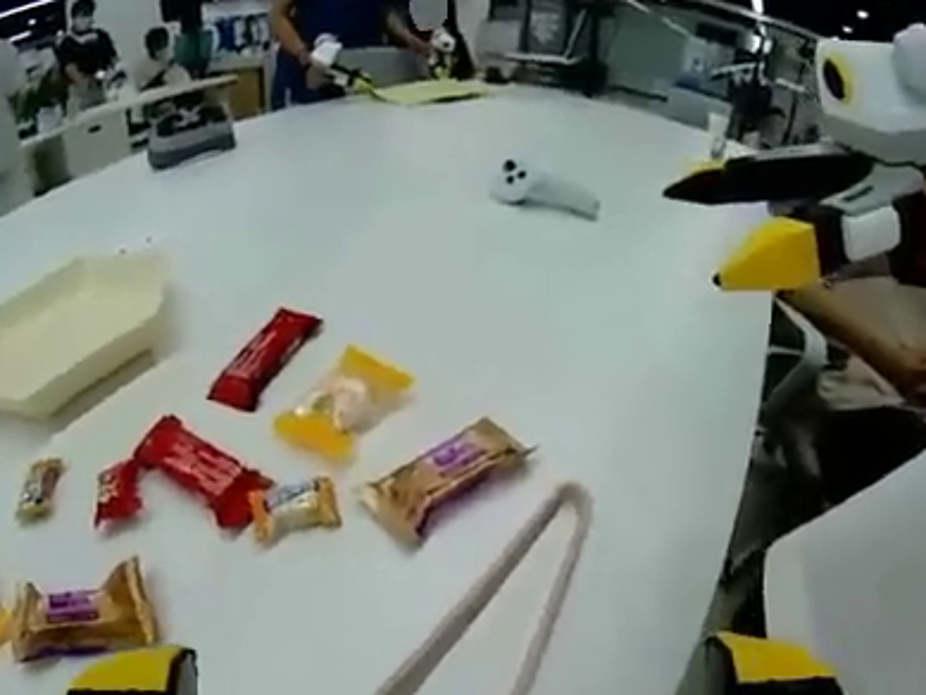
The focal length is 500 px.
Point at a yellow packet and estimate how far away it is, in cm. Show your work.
Pixel: (363, 389)
Edge pixels: (318, 383), (369, 426)
Apparent size = sqrt((369 - 318)^2 + (426 - 383)^2) = 67 px
True size ≈ 3.7 cm
Depth = focal length * true size / apparent size = 500 * 3.7 / 67 = 27.6 cm
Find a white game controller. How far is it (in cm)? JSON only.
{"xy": [520, 184], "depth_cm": 54.2}
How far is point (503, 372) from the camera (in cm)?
32.2
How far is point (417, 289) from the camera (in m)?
0.396
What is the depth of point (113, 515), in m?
0.214
